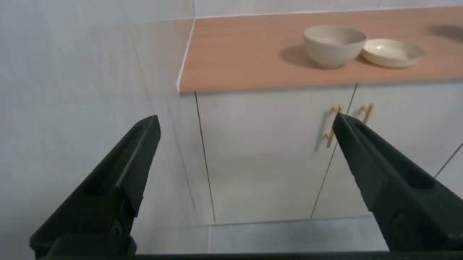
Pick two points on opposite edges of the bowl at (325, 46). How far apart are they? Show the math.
True span ~ 12.6 cm
Opposite edges: (304, 46), (362, 46)
Span in the image = 362 - 304 = 58 px
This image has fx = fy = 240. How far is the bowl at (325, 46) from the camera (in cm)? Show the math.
Distance from the camera = focal length * true span / span in the image = 240 * 12.6 / 58 = 52.1 cm
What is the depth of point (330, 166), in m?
0.757
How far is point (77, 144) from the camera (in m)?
0.169
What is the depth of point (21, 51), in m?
0.127
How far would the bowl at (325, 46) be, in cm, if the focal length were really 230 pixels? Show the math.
Distance from the camera = focal length * true span / span in the image = 230 * 12.6 / 58 = 50.0 cm
